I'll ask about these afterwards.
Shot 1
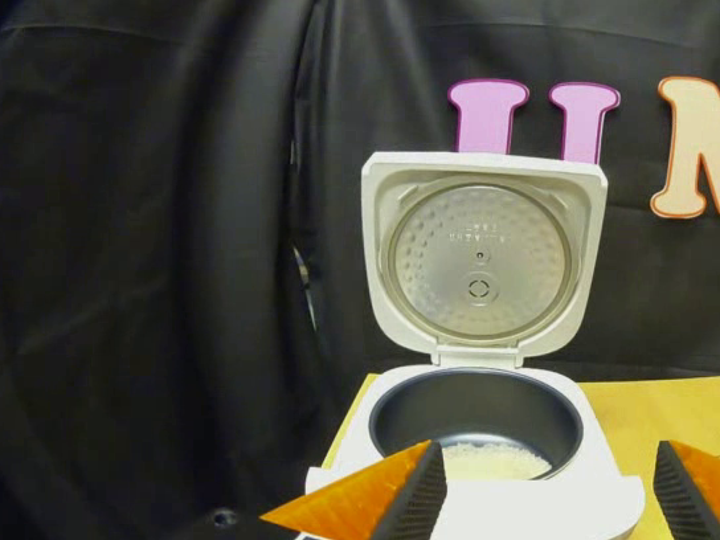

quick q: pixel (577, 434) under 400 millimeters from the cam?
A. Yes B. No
A

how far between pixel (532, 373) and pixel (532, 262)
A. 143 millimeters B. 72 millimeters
A

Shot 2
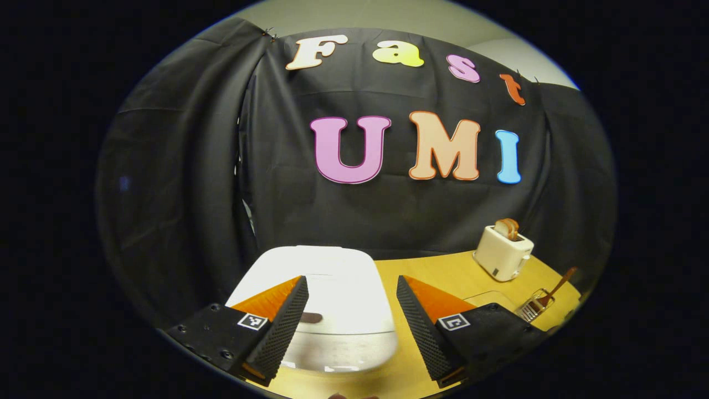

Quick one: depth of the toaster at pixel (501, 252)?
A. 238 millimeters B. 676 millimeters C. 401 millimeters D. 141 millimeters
C

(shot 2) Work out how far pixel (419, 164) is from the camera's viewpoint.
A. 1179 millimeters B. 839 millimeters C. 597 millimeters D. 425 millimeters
C

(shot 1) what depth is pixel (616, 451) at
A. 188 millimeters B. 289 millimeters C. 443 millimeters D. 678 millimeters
C

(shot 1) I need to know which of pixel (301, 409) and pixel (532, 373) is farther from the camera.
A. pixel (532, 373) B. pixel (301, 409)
B

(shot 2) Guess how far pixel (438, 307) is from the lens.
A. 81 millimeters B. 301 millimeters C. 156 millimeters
A

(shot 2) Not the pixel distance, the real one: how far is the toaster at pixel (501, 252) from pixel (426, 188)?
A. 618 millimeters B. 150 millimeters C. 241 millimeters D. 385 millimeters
D

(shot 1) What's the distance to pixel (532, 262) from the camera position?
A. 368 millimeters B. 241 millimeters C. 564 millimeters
A

